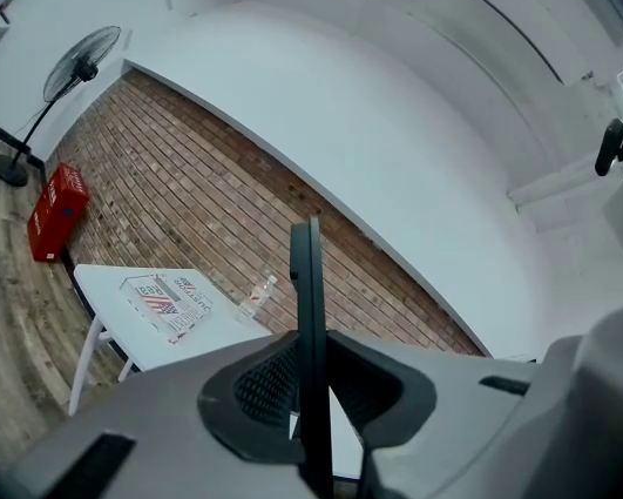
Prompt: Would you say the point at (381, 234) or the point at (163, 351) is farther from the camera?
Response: point at (381, 234)

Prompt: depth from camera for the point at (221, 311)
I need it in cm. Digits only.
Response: 61.3

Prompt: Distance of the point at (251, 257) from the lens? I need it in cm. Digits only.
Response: 83.4

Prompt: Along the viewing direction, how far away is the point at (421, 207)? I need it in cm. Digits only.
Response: 86.6

